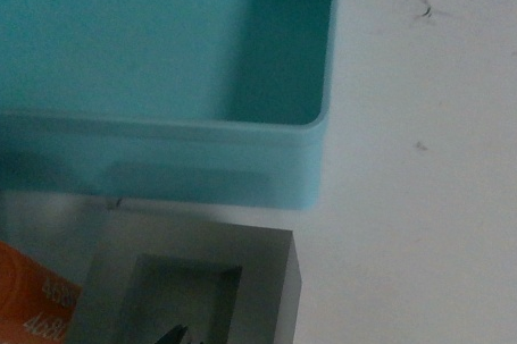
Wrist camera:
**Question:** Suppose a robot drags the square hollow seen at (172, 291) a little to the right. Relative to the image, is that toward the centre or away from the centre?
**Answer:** toward the centre

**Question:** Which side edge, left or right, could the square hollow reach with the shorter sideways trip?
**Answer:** left

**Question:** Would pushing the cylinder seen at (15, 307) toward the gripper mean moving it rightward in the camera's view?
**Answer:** yes

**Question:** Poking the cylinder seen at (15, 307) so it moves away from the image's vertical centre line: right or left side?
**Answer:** right

